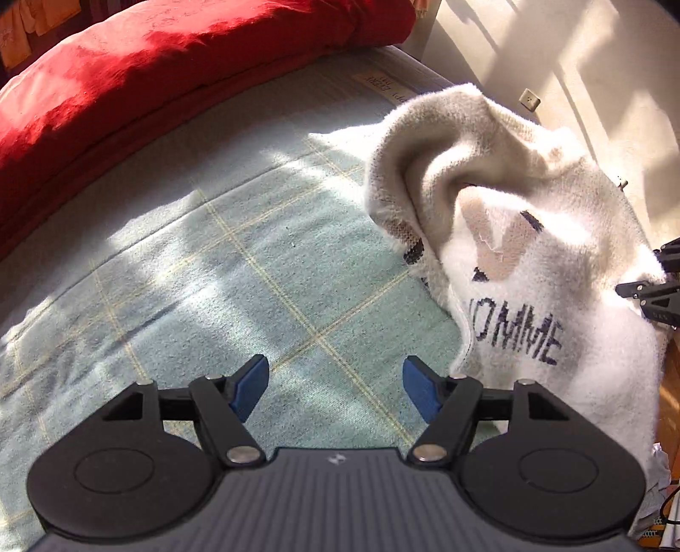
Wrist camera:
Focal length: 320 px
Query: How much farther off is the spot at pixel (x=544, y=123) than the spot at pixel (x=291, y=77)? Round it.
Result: Looks like 66 cm.
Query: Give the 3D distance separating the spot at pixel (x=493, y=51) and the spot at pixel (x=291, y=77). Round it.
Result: Looks like 131 cm.
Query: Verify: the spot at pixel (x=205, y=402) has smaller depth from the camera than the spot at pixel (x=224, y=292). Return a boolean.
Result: true
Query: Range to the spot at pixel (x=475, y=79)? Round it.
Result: Looks like 127 cm.
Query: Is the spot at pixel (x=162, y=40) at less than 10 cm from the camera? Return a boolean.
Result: false
